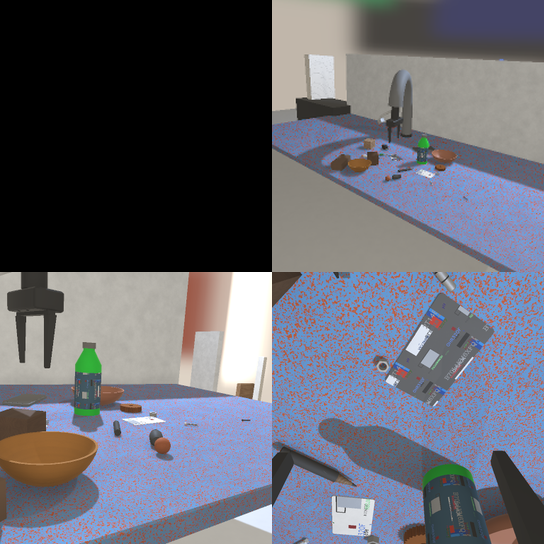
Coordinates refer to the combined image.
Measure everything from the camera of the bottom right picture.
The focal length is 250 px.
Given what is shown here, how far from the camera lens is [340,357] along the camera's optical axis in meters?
0.211

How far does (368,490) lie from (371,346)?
185 millimetres

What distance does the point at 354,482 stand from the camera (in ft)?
0.980

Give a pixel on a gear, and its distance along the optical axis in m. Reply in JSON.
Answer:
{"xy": [415, 536], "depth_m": 0.341}

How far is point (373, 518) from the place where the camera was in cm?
34.0

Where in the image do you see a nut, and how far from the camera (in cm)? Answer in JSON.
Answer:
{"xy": [383, 369], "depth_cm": 21.4}

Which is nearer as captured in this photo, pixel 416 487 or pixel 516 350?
pixel 516 350

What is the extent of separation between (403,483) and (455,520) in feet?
0.296

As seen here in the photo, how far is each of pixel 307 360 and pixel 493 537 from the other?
34.2 cm

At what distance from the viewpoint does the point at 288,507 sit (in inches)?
12.79

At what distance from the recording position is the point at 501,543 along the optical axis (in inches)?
14.53

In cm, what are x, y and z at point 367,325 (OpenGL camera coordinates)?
(-3.2, 6.5, -19.6)

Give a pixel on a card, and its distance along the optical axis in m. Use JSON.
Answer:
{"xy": [438, 350], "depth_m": 0.207}

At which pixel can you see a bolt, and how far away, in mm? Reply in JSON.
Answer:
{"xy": [304, 541], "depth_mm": 361}

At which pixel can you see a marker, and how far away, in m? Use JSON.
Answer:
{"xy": [317, 467], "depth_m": 0.271}

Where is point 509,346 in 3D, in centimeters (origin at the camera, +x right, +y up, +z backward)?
(8.4, 5.1, -20.6)

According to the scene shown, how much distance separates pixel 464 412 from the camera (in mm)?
243

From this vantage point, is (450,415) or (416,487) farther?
(416,487)

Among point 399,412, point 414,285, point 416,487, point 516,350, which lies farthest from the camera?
point 416,487

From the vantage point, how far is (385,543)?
375 millimetres

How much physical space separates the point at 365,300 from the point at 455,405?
0.398 feet

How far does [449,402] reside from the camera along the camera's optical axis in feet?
0.775
